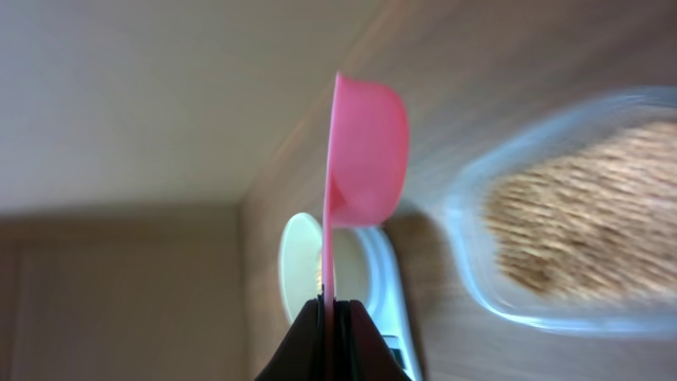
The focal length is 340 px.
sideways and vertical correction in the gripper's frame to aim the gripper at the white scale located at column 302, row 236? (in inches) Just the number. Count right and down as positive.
[-2.0, 7.9]

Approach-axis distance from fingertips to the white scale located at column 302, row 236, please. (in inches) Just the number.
14.1

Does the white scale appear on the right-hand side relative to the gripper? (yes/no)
no

